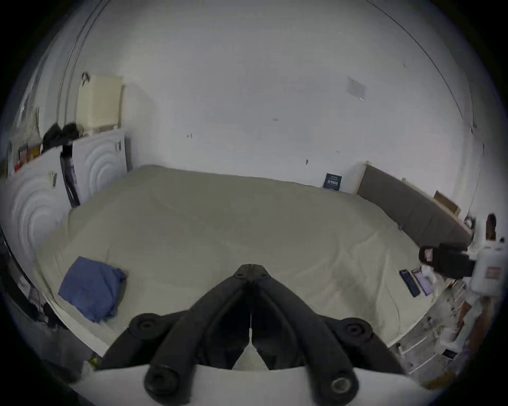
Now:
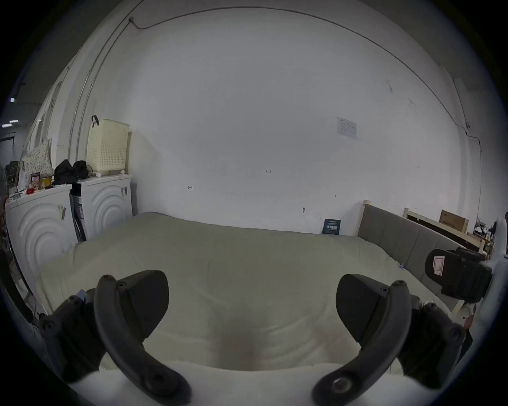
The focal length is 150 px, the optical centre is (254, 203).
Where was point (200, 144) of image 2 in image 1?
[202, 91]
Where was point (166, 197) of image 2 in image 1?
[163, 148]
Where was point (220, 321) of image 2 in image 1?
[238, 266]
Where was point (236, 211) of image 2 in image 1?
[238, 160]
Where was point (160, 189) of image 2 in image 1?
[157, 140]
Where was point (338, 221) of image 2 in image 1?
[339, 177]
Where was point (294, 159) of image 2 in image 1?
[301, 110]
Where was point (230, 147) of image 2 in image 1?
[234, 94]
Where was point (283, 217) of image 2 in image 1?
[286, 168]
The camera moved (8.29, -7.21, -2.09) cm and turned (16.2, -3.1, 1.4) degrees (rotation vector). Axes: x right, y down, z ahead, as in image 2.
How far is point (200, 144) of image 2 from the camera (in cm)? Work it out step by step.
Match in image 1: (202, 91)
Lens distortion: too large to triangulate
Depth by eye: about 112.9 cm
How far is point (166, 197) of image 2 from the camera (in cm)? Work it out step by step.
Match in image 1: (163, 148)
Lens distortion: too large to triangulate
Depth by eye: about 122.5 cm
